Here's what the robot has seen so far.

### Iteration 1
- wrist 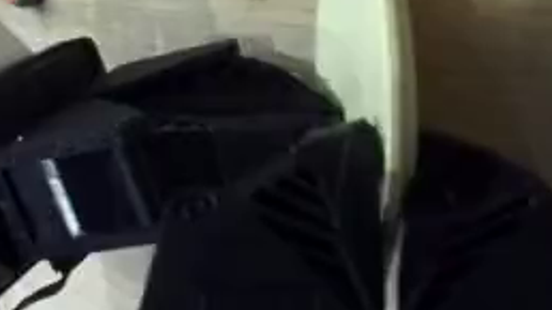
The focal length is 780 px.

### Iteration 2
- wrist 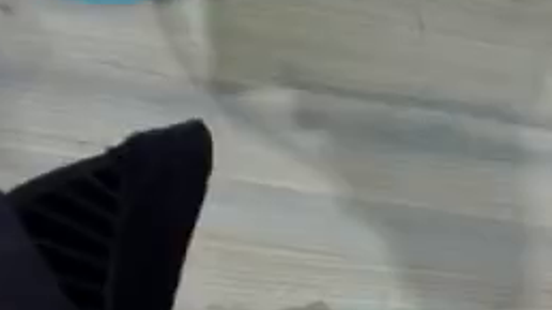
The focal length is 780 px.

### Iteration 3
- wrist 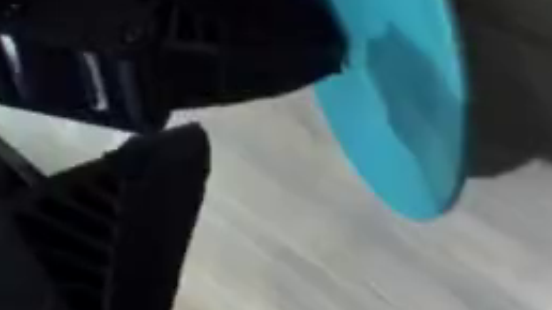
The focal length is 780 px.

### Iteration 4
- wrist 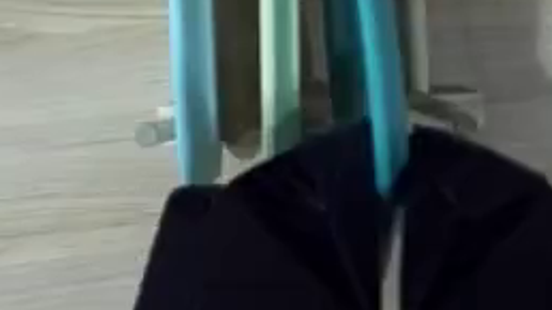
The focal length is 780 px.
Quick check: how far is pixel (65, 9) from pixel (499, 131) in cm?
Roughly 18.2 cm.
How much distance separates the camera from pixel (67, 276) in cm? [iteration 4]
It's roughly 33.9 cm from the lens.
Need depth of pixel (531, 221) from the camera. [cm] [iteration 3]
Close to 24.3 cm.
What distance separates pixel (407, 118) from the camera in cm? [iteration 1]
It's 16.7 cm away.
